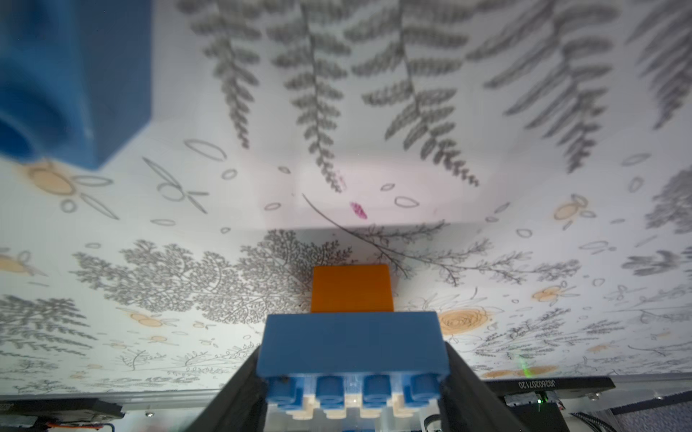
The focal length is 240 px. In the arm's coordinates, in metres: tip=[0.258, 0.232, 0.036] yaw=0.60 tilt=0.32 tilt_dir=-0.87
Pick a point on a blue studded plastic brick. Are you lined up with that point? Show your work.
Blue studded plastic brick: pixel (351, 344)
Going straight down, the gripper lands at: (351, 355)
Offset right in the image ≈ 0.000 m
Offset up in the image ≈ 0.019 m
Image right, in the arm's axes = (cos(yaw), sin(yaw)) = (cos(0.60), sin(0.60)) = (0.825, 0.565)
Image up, in the arm's axes = (-sin(yaw), cos(yaw)) = (-0.565, 0.825)
Move = offset right × image right + offset up × image up = 0.000 × (0.825, 0.565) + 0.019 × (-0.565, 0.825) = (-0.011, 0.016) m
New position = tip + move = (0.258, 0.232) + (-0.011, 0.016) = (0.247, 0.248) m
Distance to move = √((-0.011)² + 0.016²) = 0.019 m
Lined up (within 0.02 m)? 0.019 < 0.02, so yes
